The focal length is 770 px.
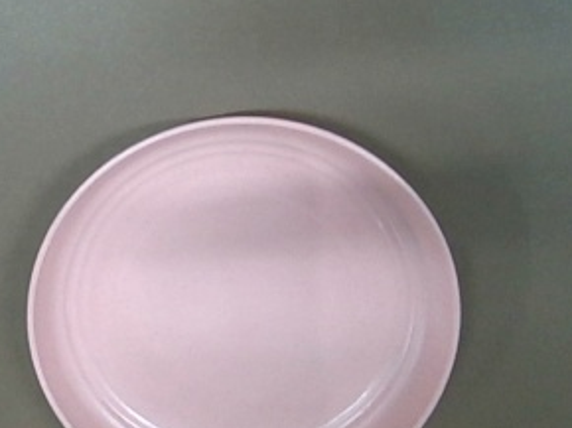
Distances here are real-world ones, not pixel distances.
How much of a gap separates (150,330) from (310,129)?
0.126 meters

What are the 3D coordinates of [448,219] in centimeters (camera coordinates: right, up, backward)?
(7.5, -0.3, -37.9)

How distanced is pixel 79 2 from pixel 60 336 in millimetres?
157

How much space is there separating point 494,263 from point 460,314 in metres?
0.034

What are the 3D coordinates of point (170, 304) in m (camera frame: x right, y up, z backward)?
(-0.057, -0.044, -0.371)

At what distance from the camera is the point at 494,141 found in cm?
36.9

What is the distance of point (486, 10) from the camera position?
0.350 m

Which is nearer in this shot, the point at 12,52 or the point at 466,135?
the point at 12,52

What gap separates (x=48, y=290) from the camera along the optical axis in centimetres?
35.0

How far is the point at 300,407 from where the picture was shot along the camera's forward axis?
392 millimetres

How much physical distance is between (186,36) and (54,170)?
0.289ft

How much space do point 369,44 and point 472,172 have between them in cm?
7.8

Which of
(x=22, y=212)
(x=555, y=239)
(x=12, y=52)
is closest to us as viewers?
(x=12, y=52)

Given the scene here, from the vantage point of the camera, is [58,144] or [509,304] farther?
[509,304]

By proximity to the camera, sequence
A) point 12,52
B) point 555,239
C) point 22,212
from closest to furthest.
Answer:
point 12,52
point 22,212
point 555,239

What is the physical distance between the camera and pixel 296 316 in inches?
14.96

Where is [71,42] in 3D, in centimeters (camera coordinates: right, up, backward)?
(-9.6, 7.7, -33.3)

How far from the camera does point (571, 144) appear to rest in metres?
0.373

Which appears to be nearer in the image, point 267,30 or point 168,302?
point 267,30

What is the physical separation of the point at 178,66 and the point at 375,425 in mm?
199

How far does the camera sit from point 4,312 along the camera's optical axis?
36.7 centimetres

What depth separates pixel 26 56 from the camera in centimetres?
33.2

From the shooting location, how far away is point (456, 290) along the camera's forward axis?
0.368 metres
